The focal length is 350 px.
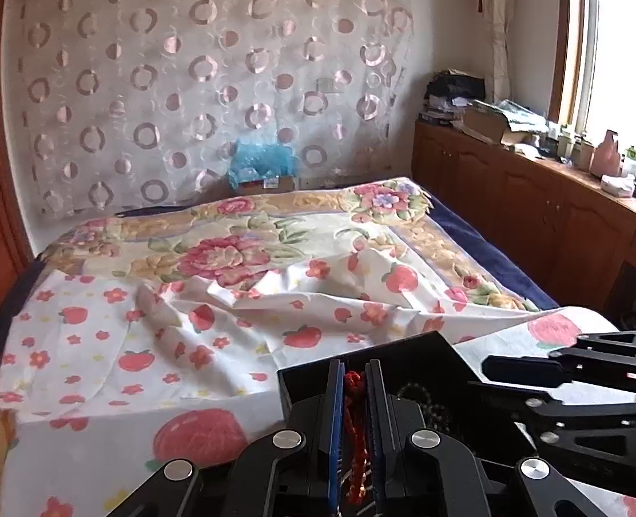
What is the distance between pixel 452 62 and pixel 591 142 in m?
1.085

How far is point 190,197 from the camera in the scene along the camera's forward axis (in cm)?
191.2

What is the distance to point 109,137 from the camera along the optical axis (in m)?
1.582

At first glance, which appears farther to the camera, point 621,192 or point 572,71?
point 572,71

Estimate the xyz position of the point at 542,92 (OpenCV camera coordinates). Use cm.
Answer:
(122.0, -96.6, 152.0)

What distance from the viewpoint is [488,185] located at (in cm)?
160.1

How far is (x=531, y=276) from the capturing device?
1.405 meters

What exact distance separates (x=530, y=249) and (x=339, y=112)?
127.5cm

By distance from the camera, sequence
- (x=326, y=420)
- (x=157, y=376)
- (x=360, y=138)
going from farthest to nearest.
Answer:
1. (x=360, y=138)
2. (x=157, y=376)
3. (x=326, y=420)

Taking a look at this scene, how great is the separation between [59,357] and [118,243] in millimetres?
557

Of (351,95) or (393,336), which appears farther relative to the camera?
(351,95)

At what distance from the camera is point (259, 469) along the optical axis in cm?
6.5

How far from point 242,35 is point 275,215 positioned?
3.655 feet

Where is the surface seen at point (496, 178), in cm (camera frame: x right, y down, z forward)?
(86.5, -40.7, 153.8)

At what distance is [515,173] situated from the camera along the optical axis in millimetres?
1416

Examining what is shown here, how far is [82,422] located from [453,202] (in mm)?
1985

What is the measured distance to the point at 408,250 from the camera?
1055 millimetres

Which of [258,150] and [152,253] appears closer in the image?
[152,253]

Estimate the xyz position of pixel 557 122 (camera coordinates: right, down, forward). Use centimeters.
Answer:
(126.9, -77.5, 147.8)

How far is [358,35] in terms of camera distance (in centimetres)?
170.2

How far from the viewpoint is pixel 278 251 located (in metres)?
1.033

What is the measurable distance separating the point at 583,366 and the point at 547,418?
59mm

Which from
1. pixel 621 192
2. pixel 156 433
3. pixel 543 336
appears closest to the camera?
pixel 156 433
